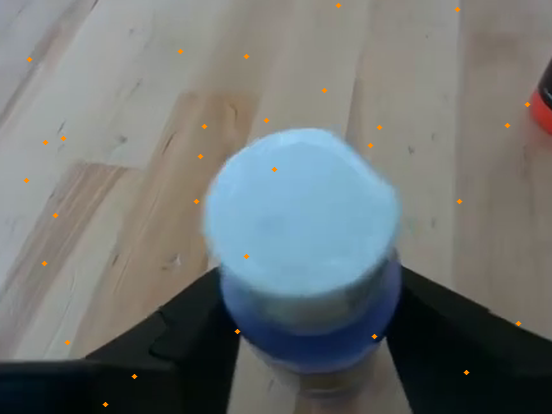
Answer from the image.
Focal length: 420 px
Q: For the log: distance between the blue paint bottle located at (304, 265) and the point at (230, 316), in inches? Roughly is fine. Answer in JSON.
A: {"answer_in": 1}
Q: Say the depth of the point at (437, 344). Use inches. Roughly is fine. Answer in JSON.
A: {"answer_in": 3}
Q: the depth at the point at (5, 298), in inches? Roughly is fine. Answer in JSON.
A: {"answer_in": 7}
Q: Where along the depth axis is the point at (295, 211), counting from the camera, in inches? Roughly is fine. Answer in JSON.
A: {"answer_in": 3}
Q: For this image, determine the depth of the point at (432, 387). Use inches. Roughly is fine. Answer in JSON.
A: {"answer_in": 3}
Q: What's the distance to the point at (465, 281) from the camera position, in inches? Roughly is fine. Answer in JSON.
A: {"answer_in": 6}
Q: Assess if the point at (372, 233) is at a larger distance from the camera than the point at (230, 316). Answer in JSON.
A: {"answer": false}
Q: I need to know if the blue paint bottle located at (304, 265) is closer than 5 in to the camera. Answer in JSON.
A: {"answer": true}
